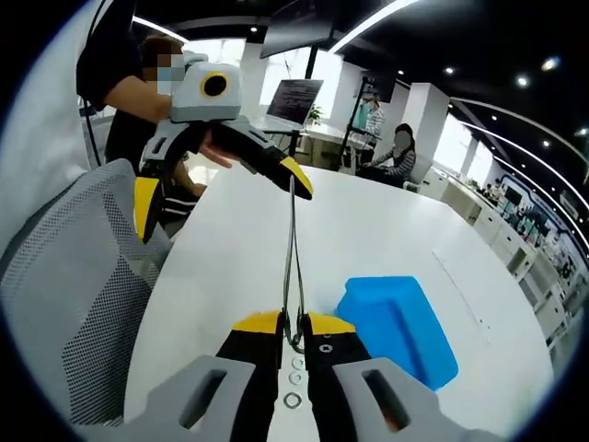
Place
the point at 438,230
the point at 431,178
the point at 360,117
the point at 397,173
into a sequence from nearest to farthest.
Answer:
the point at 438,230 → the point at 360,117 → the point at 397,173 → the point at 431,178

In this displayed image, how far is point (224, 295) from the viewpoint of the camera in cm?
22.1

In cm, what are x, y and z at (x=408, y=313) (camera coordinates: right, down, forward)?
(16.5, 12.9, 22.9)

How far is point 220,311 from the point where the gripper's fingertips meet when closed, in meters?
0.126

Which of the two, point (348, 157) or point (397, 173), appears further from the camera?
point (348, 157)

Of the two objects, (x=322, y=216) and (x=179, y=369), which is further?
(x=322, y=216)

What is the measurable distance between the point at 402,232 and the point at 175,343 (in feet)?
1.728

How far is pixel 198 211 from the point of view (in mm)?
346

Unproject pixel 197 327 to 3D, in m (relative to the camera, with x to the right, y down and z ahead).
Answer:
(-0.109, 0.113, 0.175)

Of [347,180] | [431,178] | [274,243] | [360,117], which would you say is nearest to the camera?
[274,243]

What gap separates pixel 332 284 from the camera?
275mm

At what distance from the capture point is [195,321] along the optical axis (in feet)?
0.590

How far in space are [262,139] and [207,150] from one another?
0.268ft

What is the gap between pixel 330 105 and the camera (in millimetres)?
3669

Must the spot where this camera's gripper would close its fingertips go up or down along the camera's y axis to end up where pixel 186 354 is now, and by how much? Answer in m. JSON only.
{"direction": "down", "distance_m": 0.071}

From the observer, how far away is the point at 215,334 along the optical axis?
17.6 cm

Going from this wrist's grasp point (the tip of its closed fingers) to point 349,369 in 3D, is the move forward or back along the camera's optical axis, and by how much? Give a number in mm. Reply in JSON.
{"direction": "back", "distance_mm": 73}

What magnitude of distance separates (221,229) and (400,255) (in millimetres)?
366

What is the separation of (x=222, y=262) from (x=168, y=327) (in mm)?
123

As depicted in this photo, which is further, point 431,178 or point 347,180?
point 431,178

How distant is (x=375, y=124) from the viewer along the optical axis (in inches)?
67.24

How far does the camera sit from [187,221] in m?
0.314

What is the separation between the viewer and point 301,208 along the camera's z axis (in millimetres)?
440

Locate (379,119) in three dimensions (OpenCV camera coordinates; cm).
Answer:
(90.2, -114.2, 172.1)

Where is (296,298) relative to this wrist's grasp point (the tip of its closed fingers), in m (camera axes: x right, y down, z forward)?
(-0.003, 0.034, 0.117)

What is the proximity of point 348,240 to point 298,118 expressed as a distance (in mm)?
600

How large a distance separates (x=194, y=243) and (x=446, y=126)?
5624 mm
